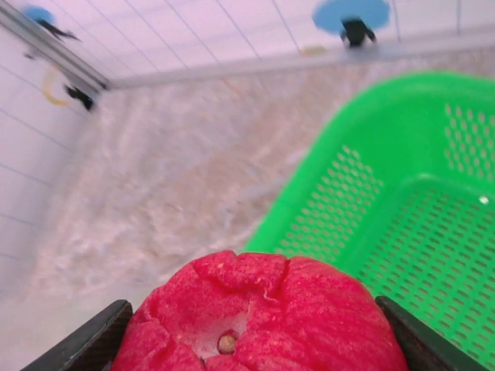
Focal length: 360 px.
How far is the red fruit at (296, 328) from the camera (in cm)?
8.2
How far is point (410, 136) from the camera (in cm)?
27.3
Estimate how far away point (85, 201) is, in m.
0.596
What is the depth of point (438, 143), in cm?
27.4
